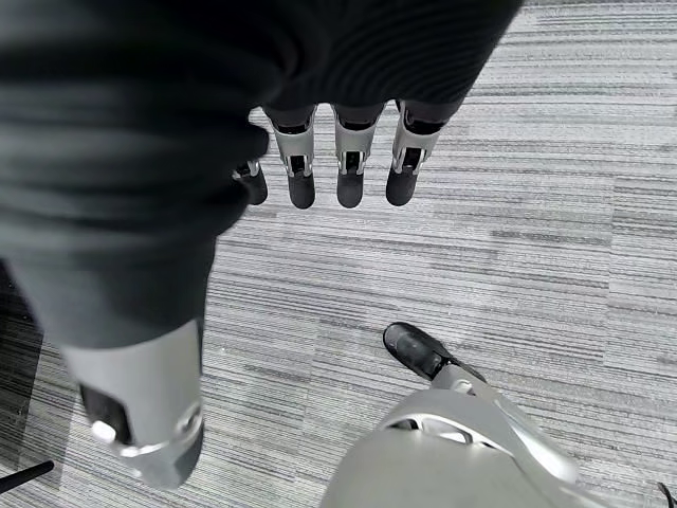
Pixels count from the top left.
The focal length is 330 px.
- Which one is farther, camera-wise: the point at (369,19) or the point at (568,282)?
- the point at (568,282)
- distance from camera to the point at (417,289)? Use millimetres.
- 594 mm
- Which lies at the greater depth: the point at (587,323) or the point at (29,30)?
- the point at (587,323)
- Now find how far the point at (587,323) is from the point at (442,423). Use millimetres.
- 472 mm
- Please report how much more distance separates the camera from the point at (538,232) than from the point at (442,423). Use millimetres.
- 359 mm
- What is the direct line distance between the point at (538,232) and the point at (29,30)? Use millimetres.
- 646 mm
